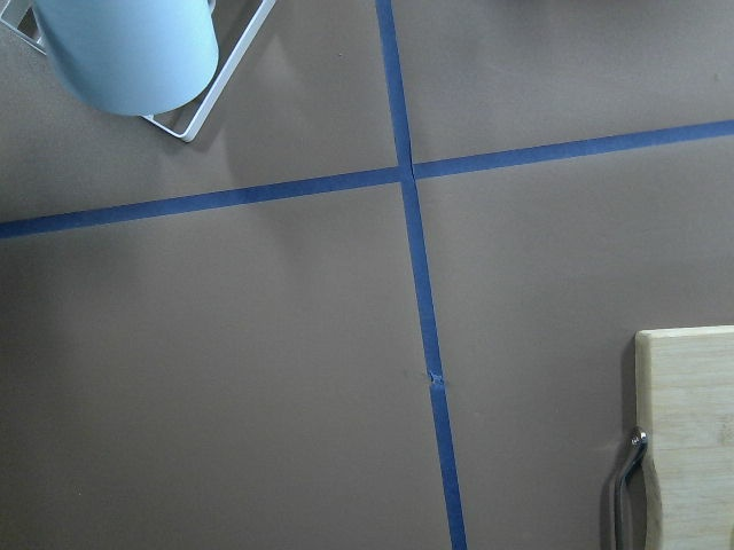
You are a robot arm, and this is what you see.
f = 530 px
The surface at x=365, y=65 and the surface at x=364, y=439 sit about 0.237 metres from each other.
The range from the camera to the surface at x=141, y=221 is 0.334 metres.
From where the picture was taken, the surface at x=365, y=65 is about 0.333 metres away.
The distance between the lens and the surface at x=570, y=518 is 0.348 metres.
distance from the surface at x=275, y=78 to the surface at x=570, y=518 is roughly 0.340 metres
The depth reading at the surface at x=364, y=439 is 0.343 metres.
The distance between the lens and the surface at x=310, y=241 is 0.337 metres.
